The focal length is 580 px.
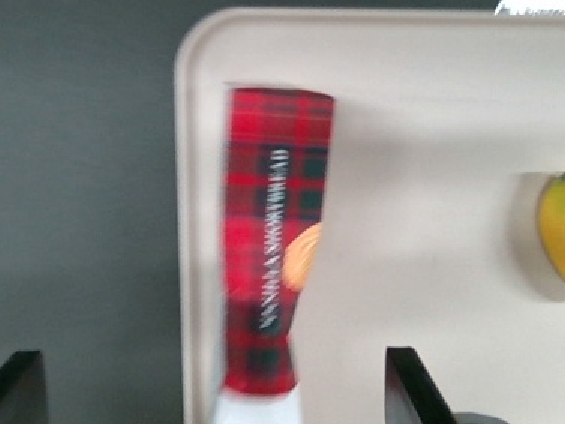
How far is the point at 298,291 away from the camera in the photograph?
0.778 ft

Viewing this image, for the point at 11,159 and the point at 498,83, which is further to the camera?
the point at 498,83

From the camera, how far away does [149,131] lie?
1.038 ft

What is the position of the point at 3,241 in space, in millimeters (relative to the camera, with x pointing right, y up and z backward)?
(-155, -17, -316)

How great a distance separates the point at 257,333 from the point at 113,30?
0.18 metres

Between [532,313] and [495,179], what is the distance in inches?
3.57

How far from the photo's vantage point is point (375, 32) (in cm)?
32.4

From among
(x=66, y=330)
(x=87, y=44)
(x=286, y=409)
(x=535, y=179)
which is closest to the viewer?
(x=286, y=409)

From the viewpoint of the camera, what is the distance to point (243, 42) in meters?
0.31

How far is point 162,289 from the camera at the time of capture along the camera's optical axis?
33.6 cm

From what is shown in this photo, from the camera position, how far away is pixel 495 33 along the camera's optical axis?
33.5cm

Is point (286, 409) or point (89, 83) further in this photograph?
point (89, 83)

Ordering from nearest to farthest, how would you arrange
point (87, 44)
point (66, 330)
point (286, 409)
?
point (286, 409) < point (87, 44) < point (66, 330)

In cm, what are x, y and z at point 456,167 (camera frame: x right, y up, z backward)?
(10.2, 2.7, -34.8)

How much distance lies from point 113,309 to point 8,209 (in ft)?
0.27

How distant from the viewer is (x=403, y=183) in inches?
13.58

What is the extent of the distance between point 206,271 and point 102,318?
65mm

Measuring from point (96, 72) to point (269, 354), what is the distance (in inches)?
6.97

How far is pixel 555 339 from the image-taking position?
1.252ft

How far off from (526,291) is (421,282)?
6.9 centimetres

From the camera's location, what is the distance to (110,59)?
305 millimetres

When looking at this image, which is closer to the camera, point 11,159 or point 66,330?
point 11,159

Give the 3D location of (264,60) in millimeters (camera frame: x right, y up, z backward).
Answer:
(-10, 84, -317)
